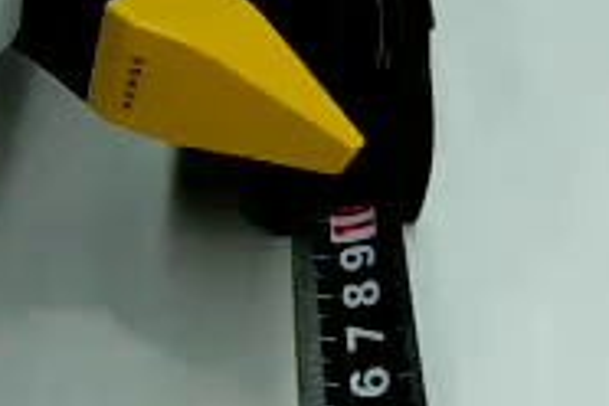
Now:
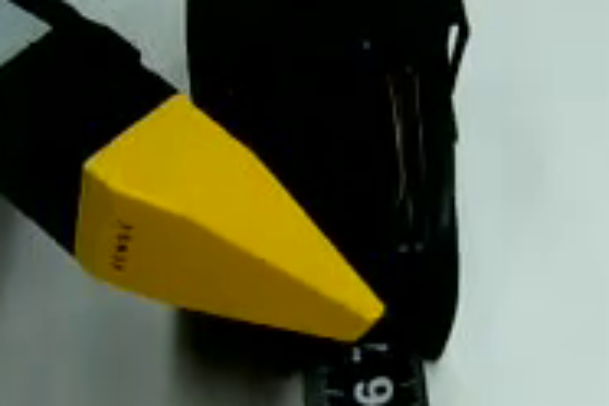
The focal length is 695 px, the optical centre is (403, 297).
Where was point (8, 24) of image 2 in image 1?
out of view
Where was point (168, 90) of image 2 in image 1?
out of view
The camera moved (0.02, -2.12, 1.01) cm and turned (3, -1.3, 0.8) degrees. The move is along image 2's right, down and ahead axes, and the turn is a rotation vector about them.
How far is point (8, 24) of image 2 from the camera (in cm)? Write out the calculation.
Match in image 1: out of view, so can't triangulate
Depth: about 9.8 cm
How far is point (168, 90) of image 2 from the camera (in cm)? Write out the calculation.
Match in image 1: out of view, so can't triangulate
Depth: about 10.6 cm
